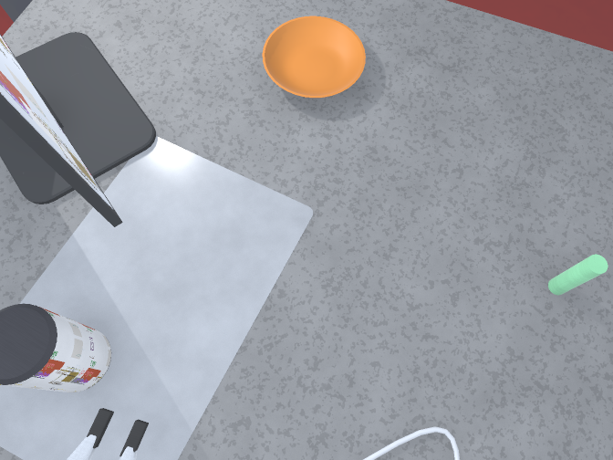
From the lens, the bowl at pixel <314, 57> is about sixty-six centimetres away.
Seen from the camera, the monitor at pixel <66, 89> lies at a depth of sixty-four centimetres.
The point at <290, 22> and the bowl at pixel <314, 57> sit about six centimetres from each other.
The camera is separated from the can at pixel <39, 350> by forty centimetres.
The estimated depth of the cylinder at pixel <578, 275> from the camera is forty-seven centimetres.
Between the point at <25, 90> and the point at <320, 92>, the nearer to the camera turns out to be the point at <25, 90>.
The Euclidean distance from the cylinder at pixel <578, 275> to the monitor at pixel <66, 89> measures sixty-six centimetres.
